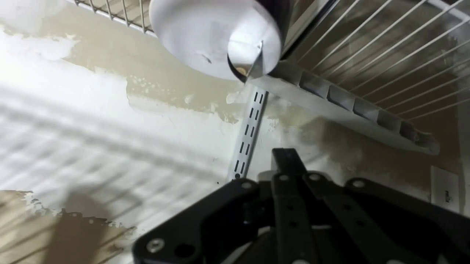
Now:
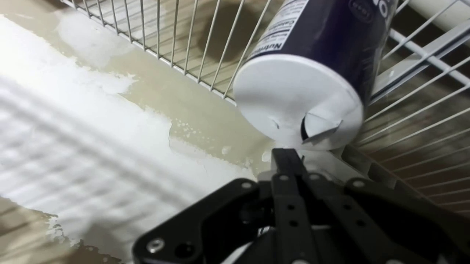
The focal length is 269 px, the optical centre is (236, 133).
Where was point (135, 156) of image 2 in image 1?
[97, 120]
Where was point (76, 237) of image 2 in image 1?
[57, 207]
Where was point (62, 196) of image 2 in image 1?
[32, 172]
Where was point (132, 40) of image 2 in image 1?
out of view
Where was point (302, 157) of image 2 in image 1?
[265, 92]
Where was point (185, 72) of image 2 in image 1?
[128, 22]
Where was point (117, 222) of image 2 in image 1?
[94, 186]
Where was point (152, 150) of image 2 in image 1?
[112, 112]
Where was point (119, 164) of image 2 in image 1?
[82, 131]
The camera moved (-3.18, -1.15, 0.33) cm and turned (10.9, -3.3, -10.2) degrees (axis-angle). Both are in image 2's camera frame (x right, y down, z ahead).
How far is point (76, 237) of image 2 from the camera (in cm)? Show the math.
Match in image 1: (57, 207)
Lens distortion: small
Without the rotation = (57, 207) rotated by (-10.9, 3.3, 10.2) degrees = (54, 228)
Shift in x = 54 - 76 = -22 px
Pixels from centre = 54 - 236 = -182 px
Depth = (focal length * move right - pixels from centre * move ahead) / shift = (269 * (-3.18) - (-182) * 0.33) / (-22) = (-855.42 - (-60.06)) / (-22) = -795.36 / (-22) = 36.2 cm
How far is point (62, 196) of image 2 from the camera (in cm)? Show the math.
Match in image 1: (32, 172)
Lens distortion: small
Without the rotation = (32, 172) rotated by (-10.9, 3.3, 10.2) degrees = (41, 187)
Shift in x = 41 - 62 = -21 px
Pixels from centre = 41 - 236 = -195 px
Depth = (focal length * move right - pixels from centre * move ahead) / shift = (269 * (-3.18) - (-195) * 0.33) / (-21) = (-855.42 - (-64.35)) / (-21) = -791.07 / (-21) = 37.7 cm
